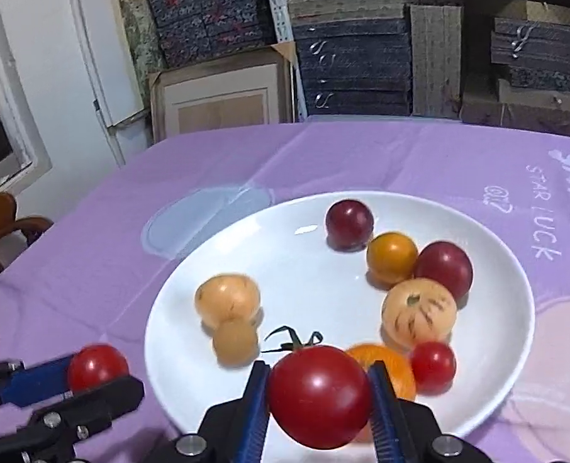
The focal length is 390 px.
Question: In this image, is point x=523, y=423 over 10 inches away from the camera? Yes or no?
Answer: No

Question: Of point x=172, y=262 and point x=358, y=316, which is a longer way from the camera?
Answer: Point x=172, y=262

Question: I need to know which is nearer the camera, point x=249, y=192 or point x=51, y=97.
Answer: Point x=249, y=192

